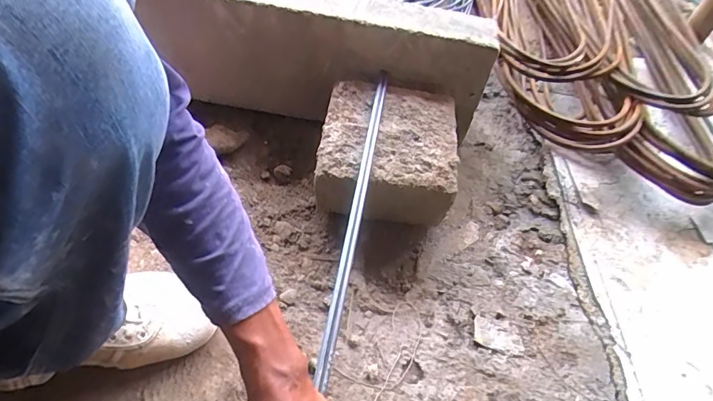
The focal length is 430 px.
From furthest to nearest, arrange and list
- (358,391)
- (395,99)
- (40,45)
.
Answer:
(395,99), (358,391), (40,45)

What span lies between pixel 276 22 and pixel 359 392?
53.0cm

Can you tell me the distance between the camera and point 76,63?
15.2cm

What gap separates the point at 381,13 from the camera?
684 millimetres

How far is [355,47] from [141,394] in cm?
53.6

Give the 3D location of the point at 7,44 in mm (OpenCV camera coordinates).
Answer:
(-109, -49, 135)

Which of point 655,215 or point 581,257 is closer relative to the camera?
point 581,257

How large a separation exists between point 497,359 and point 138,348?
419mm

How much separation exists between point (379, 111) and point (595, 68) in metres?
0.406

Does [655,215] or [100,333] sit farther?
[655,215]

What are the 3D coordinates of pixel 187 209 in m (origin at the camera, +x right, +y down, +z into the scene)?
(-0.137, 0.007, 0.349)

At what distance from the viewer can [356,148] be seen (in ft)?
1.977

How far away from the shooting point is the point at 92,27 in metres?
0.154

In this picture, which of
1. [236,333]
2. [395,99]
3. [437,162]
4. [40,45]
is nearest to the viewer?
[40,45]

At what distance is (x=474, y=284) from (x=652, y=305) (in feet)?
0.806

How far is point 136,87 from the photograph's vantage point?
0.177 meters

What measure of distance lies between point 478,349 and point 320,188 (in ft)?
0.997

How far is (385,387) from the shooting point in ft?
1.755

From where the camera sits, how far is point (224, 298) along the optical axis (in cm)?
35.9

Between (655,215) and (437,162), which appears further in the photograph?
(655,215)

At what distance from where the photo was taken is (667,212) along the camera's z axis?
0.715 meters

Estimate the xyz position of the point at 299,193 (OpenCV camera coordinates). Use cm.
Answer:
(-9.3, -1.1, 70.3)

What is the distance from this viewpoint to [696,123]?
0.818 m
